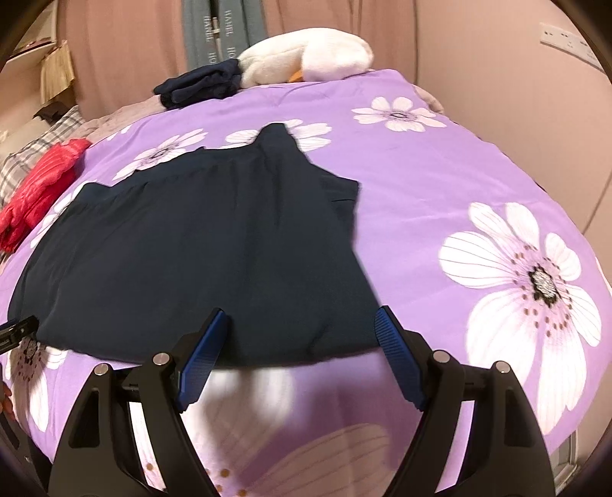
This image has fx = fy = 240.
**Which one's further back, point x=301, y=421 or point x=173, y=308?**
point x=173, y=308

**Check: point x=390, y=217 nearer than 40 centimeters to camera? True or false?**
true

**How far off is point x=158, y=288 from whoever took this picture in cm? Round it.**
~15 centimeters

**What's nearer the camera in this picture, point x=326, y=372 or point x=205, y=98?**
point x=326, y=372

